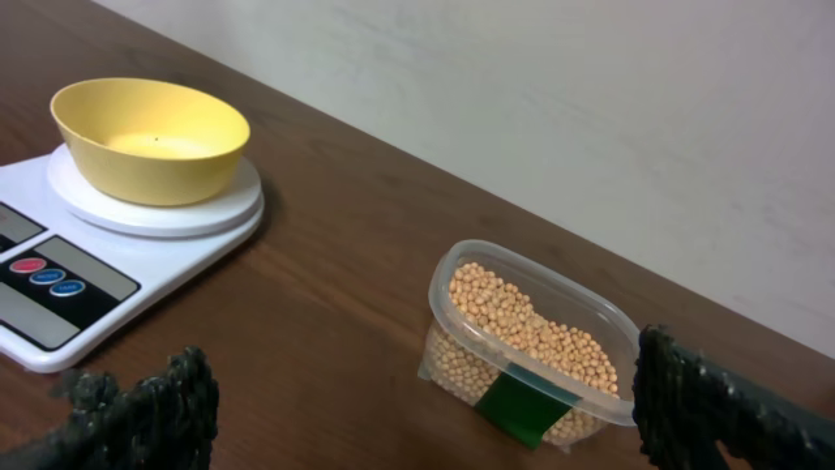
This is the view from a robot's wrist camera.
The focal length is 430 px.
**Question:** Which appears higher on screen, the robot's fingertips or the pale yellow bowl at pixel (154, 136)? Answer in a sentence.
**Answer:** In the picture, the pale yellow bowl at pixel (154, 136) appears higher than the robot's fingertips.

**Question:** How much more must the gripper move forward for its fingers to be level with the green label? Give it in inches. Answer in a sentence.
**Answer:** The green label is 5.0 inches ahead.

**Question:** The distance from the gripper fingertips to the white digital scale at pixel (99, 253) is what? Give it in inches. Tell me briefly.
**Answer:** Approximately 10.1 inches.

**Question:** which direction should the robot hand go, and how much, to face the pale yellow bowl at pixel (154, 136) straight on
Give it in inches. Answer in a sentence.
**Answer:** Jog 8.3 inches left and 0.0 inches up.

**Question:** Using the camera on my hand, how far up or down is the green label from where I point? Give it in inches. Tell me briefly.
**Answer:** Roughly 5.5 inches down.

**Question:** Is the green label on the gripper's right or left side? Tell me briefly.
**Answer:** Right, that's it.

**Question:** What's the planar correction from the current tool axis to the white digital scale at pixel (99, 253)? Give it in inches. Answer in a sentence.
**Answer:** Go 7.7 inches left and 1.9 inches down.

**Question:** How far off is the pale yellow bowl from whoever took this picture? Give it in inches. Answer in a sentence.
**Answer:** It's about 13.3 inches away.

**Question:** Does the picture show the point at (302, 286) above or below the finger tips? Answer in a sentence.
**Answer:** In the picture, the point at (302, 286) is above the finger tips.

